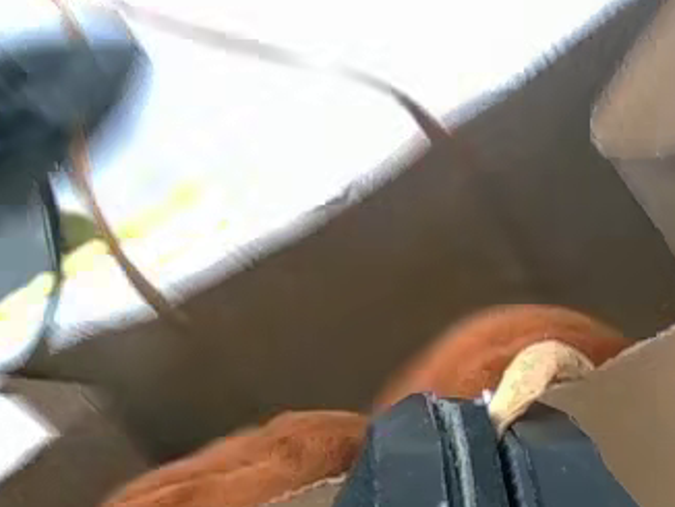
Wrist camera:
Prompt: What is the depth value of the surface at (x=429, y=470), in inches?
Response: 2.8

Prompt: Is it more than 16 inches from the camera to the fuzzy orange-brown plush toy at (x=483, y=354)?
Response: nope

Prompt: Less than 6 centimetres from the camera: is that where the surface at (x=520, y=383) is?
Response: nope

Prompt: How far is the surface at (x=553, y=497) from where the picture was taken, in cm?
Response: 6.8

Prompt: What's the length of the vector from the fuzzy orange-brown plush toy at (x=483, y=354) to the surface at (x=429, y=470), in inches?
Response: 5.0

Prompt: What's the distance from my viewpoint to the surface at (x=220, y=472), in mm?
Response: 196

